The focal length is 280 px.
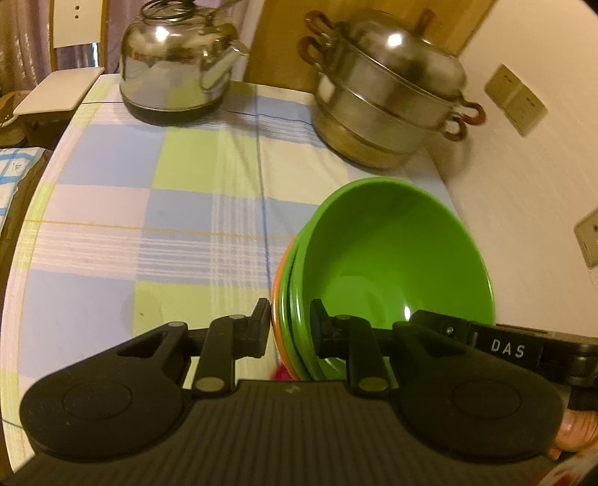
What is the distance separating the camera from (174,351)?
3.01 inches

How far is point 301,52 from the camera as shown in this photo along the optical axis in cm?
45.1

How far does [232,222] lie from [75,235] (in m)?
0.242

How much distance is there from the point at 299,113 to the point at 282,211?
28.5 centimetres

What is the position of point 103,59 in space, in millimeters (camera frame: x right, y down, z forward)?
(-978, -922, 977)

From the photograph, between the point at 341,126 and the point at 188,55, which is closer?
the point at 188,55

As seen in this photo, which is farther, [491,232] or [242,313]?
[491,232]

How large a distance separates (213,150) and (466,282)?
17.05 inches

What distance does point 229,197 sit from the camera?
16.73 inches

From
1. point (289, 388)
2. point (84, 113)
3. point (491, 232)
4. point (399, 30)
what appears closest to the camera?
point (289, 388)

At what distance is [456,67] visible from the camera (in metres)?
0.363

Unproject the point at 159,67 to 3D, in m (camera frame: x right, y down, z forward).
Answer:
(-0.215, -0.276, 0.356)

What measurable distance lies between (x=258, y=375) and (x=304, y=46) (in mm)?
557

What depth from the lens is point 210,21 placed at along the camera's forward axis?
0.331 meters

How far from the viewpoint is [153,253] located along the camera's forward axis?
0.342 m

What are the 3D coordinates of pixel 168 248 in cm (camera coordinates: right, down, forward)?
(-16.7, 1.7, 35.3)

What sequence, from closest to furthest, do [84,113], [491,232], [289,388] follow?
[289,388] < [84,113] < [491,232]

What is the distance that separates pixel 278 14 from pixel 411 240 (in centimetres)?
55.4

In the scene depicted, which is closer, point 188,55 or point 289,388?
point 289,388

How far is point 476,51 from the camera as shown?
477mm

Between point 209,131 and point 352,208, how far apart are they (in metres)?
0.402

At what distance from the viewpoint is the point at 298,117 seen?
1.897 ft

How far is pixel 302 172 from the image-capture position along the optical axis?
19.55 inches
